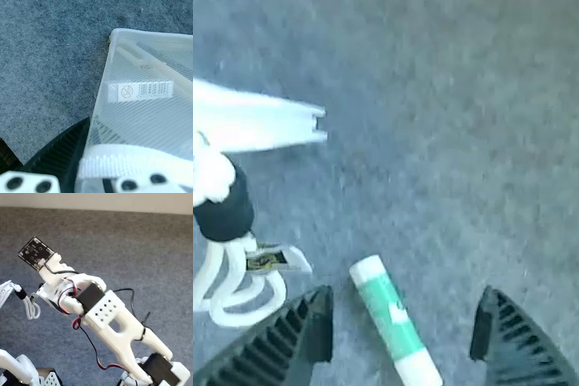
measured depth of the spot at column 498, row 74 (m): 0.360
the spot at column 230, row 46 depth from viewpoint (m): 0.335
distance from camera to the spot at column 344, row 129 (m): 0.321
